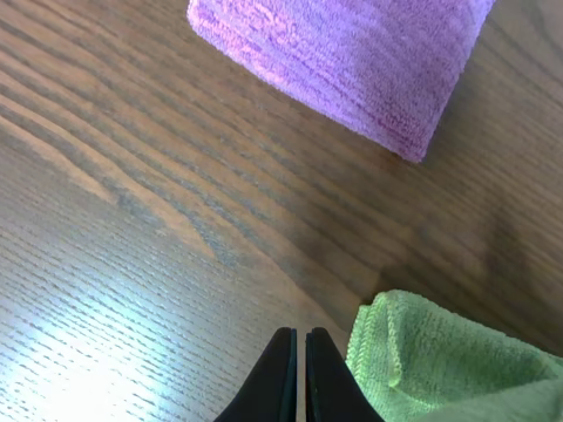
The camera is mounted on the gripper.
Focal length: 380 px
**Question:** How far back from the lens is point x=192, y=194?
**Answer:** 20.9cm

**Question:** From the camera, how far is point x=66, y=54?
**Answer:** 20.9cm

**Question:** What depth would a depth sensor at the camera report for point x=40, y=284?
**Answer:** 19.8cm

**Question:** Depth check: which is nearer the camera, point x=43, y=54 or point x=273, y=29?
**Answer:** point x=273, y=29

**Question:** I'd like the distance from the camera to point x=128, y=104.
**Answer:** 21.0cm

**Question:** From where this photo was taken, how far away is point x=535, y=114?
**Answer:** 23.3cm

